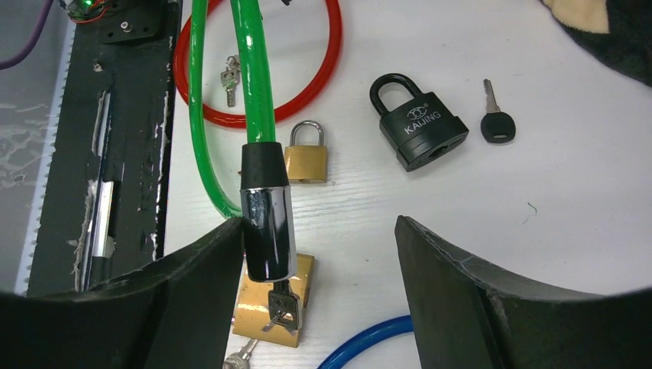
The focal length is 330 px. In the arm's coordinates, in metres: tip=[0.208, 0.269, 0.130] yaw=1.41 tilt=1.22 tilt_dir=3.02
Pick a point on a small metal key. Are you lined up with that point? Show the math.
Small metal key: at (286, 307)
Going straight down, the gripper lands at: (337, 256)
Error right in the picture ≈ -0.014 m
Error up in the picture ≈ -0.036 m
Picture right, in the arm's axes = (cos(yaw), sin(yaw)) = (cos(1.41), sin(1.41)) = (0.160, 0.987)
Picture up, in the arm's axes = (-sin(yaw), cos(yaw)) = (-0.987, 0.160)
Move = error right × picture right + error up × picture up = -0.014 × (0.160, 0.987) + (-0.036) × (-0.987, 0.160) = (0.033, -0.020) m
Goal = tip + move = (0.208, 0.269) + (0.033, -0.020) = (0.241, 0.249) m
Distance to move = √(0.033² + (-0.020)²) = 0.039 m
Lined up (within 0.02 m)? 0.039 ≥ 0.02, so no
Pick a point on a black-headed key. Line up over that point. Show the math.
Black-headed key: at (496, 126)
Going straight down, the gripper lands at: (337, 256)
Error right in the picture ≈ 0.136 m
Error up in the picture ≈ 0.104 m
Picture right, in the arm's axes = (cos(yaw), sin(yaw)) = (cos(1.41), sin(1.41)) = (0.160, 0.987)
Picture up, in the arm's axes = (-sin(yaw), cos(yaw)) = (-0.987, 0.160)
Move = error right × picture right + error up × picture up = 0.136 × (0.160, 0.987) + 0.104 × (-0.987, 0.160) = (-0.081, 0.151) m
Goal = tip + move = (0.208, 0.269) + (-0.081, 0.151) = (0.127, 0.420) m
Distance to move = √((-0.081)² + 0.151²) = 0.171 m
Lined up before moving (within 0.02 m)? 0.171 ≥ 0.02, so no
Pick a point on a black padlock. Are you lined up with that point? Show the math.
Black padlock: at (422, 132)
Going straight down, the gripper lands at: (337, 256)
Error right in the picture ≈ 0.070 m
Error up in the picture ≈ 0.091 m
Picture right, in the arm's axes = (cos(yaw), sin(yaw)) = (cos(1.41), sin(1.41)) = (0.160, 0.987)
Picture up, in the arm's axes = (-sin(yaw), cos(yaw)) = (-0.987, 0.160)
Move = error right × picture right + error up × picture up = 0.070 × (0.160, 0.987) + 0.091 × (-0.987, 0.160) = (-0.079, 0.084) m
Goal = tip + move = (0.208, 0.269) + (-0.079, 0.084) = (0.129, 0.353) m
Distance to move = √((-0.079)² + 0.084²) = 0.115 m
Lined up (within 0.02 m)? 0.115 ≥ 0.02, so no
